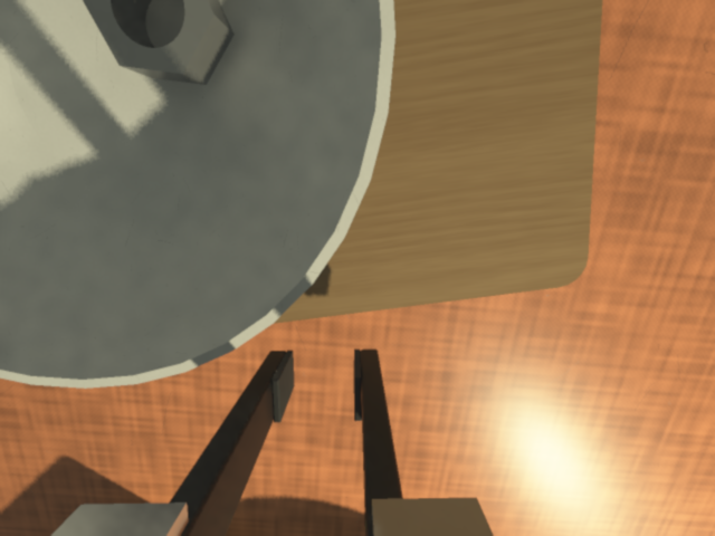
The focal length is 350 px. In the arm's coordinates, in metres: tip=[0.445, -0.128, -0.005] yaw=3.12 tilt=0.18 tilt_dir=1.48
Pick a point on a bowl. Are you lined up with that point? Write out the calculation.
Bowl: at (175, 182)
Spot straight below the gripper: (329, 338)
Error right in the picture ≈ -0.053 m
Error up in the picture ≈ 0.068 m
Picture right, in the arm's axes = (cos(yaw), sin(yaw)) = (cos(3.12), sin(3.12)) = (-1.000, 0.022)
Picture up, in the arm's axes = (-sin(yaw), cos(yaw)) = (-0.022, -1.000)
Move = error right * picture right + error up * picture up = -0.053 * (-1.000, 0.022) + 0.068 * (-0.022, -1.000) = (0.052, -0.069) m
Target = tip + move = (0.445, -0.128) + (0.052, -0.069) = (0.497, -0.197) m
Distance to move = sqrt(0.052^2 + (-0.069)^2) = 0.086 m
Lined up (within 0.02 m)? 0.086 >= 0.02, so no
